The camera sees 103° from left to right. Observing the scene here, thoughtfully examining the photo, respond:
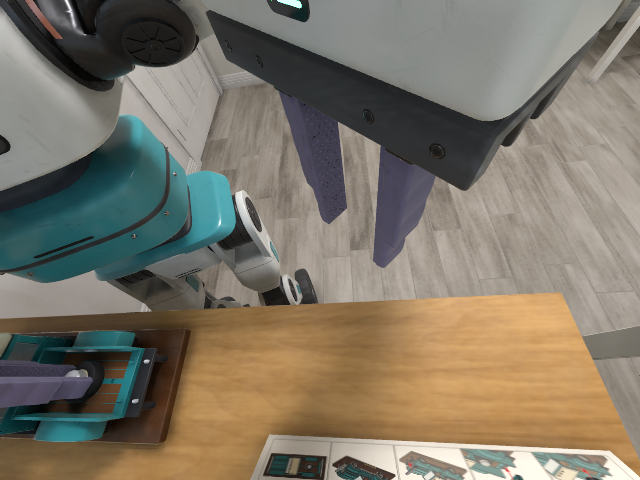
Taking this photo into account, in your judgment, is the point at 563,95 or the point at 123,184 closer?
the point at 123,184

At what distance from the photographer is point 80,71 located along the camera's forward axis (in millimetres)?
236

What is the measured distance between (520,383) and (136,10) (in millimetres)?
588

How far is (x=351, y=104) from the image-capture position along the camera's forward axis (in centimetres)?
8.0

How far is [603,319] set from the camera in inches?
42.20

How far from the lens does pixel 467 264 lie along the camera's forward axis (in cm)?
126.9

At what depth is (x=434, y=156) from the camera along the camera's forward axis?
0.225 ft

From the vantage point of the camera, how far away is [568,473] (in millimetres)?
277

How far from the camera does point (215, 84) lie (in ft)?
7.404

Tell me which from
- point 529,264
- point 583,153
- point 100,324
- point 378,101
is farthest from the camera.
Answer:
point 583,153

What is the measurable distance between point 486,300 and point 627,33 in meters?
2.238

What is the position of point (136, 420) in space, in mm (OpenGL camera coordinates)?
(-277, -272, -382)

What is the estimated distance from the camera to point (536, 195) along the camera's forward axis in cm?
138.6

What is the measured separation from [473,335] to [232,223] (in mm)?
495

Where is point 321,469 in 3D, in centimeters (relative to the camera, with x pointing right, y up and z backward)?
(0.2, -27.3, -30.1)

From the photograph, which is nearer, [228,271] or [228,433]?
[228,433]

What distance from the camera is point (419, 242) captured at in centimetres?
136.4

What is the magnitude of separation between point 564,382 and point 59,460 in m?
0.747

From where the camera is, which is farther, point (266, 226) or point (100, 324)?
point (266, 226)

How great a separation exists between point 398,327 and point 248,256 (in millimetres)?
450

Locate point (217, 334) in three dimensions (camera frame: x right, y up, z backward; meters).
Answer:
(-0.180, -0.166, -0.445)

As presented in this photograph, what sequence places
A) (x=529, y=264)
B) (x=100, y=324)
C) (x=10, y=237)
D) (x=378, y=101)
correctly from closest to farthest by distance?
(x=378, y=101)
(x=10, y=237)
(x=100, y=324)
(x=529, y=264)

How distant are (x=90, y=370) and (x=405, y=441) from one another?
1.469 ft
